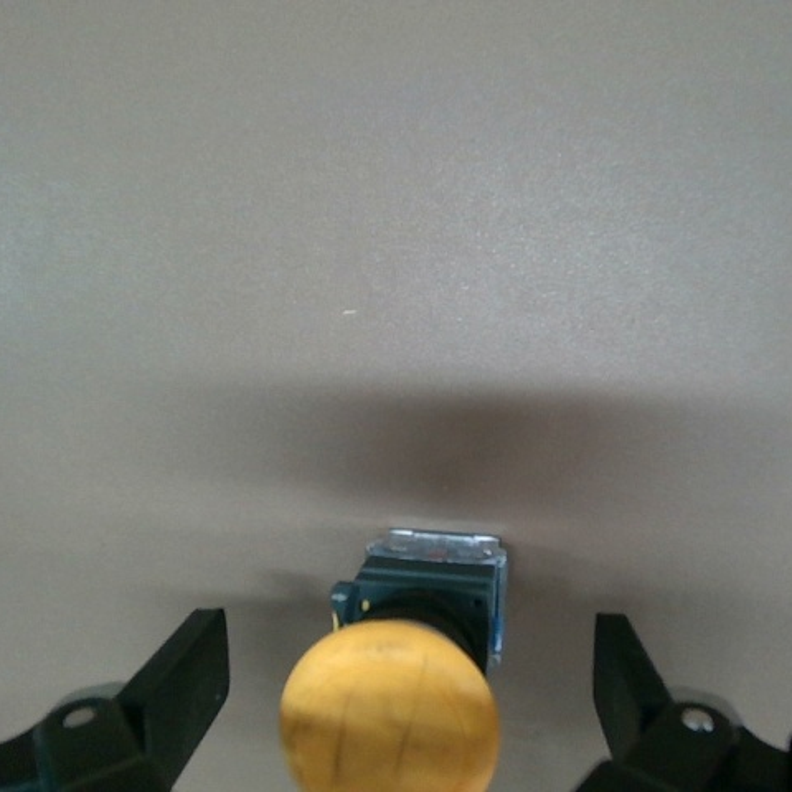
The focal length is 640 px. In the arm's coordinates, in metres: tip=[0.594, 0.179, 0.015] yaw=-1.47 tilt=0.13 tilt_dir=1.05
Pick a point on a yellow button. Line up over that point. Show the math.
Yellow button: at (398, 702)
Where the gripper would land: (417, 630)
Offset right in the picture ≈ 0.006 m (measured in the arm's xy plane; from this camera angle, the point appears left of the landing spot)
Offset up in the picture ≈ 0.012 m (measured in the arm's xy plane; from this camera angle, the point appears below the landing spot)
Picture right, in the arm's axes = (cos(yaw), sin(yaw)) = (cos(-1.47), sin(-1.47)) = (0.101, -0.995)
Picture up, in the arm's axes = (-sin(yaw), cos(yaw)) = (0.995, 0.101)
Move = offset right · picture right + offset up · picture up = 0.006 · (0.101, -0.995) + 0.012 · (0.995, 0.101) = (0.013, -0.005) m
New position = tip + move = (0.594, 0.179) + (0.013, -0.005) = (0.607, 0.174) m
Length of the move = √(0.013² + (-0.005)²) = 0.014 m
Lined up before the move (within 0.02 m)? 0.014 < 0.02, so yes
